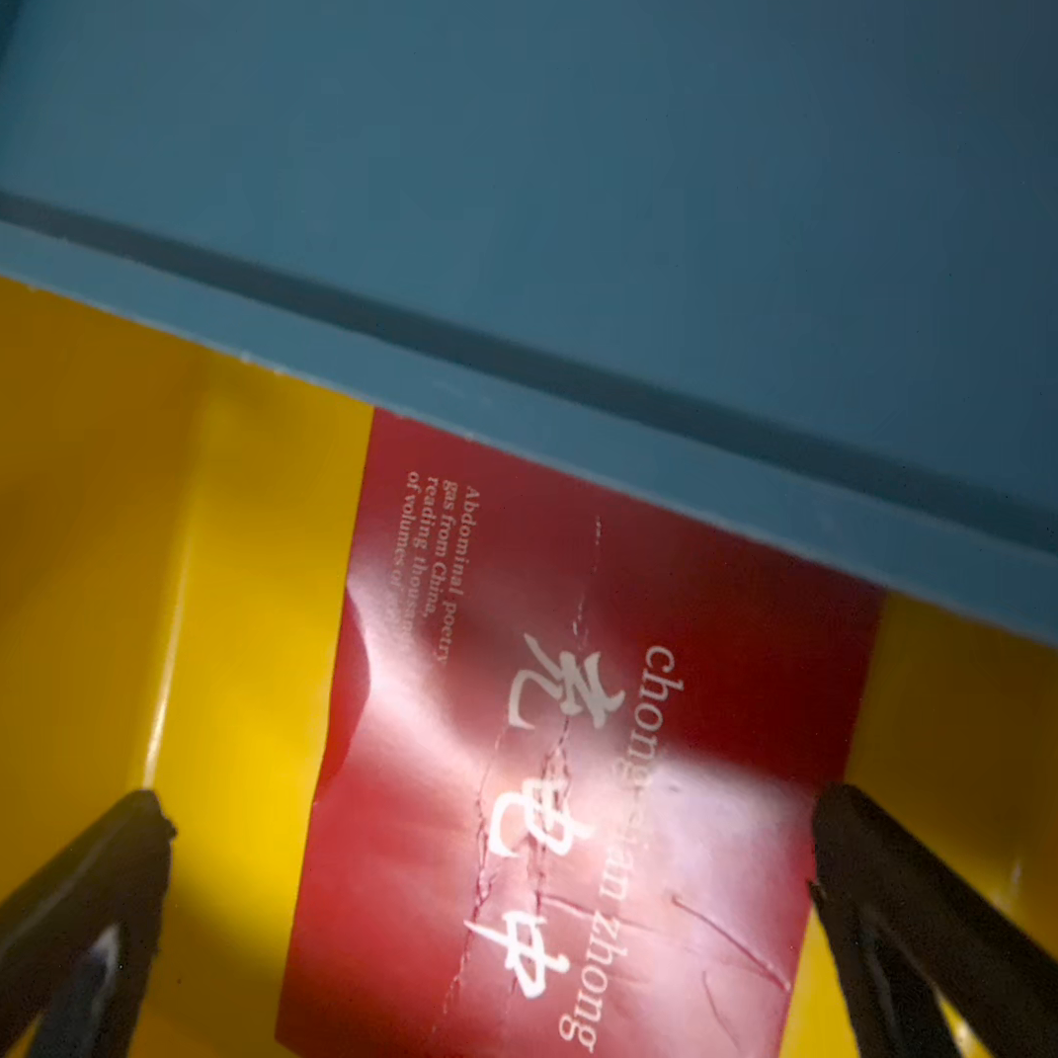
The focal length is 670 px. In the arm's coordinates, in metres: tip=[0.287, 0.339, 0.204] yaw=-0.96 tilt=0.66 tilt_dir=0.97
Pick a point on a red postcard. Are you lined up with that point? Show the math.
Red postcard: at (594, 745)
Where the gripper would land if it went straight down: (534, 753)
Error right in the image: about 0.013 m
Error up in the image: about 0.002 m
Image right, in the arm's axes = (cos(yaw), sin(yaw)) = (cos(-0.96), sin(-0.96)) = (0.574, -0.819)
Image up, in the arm's axes = (-sin(yaw), cos(yaw)) = (0.819, 0.574)
Move = error right * image right + error up * image up = 0.013 * (0.574, -0.819) + 0.002 * (0.819, 0.574) = (0.009, -0.009) m
Target = tip + move = (0.287, 0.339) + (0.009, -0.009) = (0.296, 0.330) m
Distance to move = sqrt(0.009^2 + (-0.009)^2) = 0.013 m
Lined up (within 0.02 m)? 0.013 < 0.02, so yes
